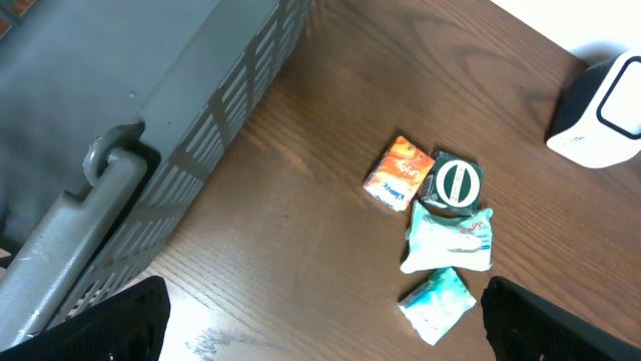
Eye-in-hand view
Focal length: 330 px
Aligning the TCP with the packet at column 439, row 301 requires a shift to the right.
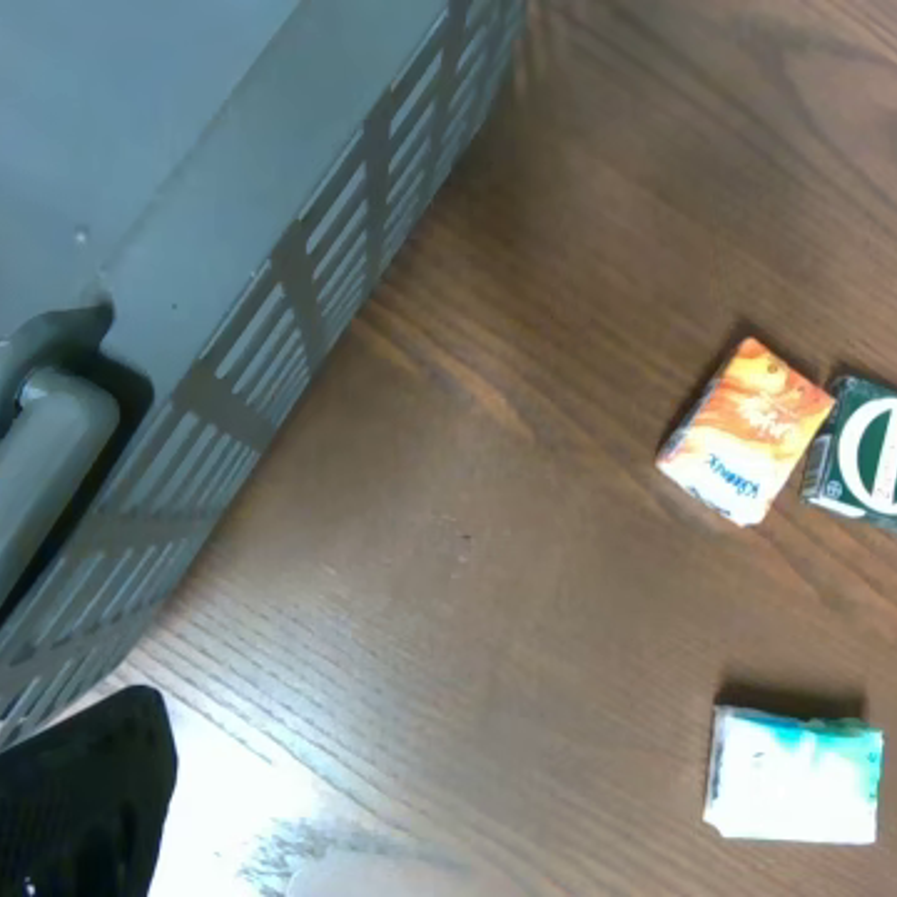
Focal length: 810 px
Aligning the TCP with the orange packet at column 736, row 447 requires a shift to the right.
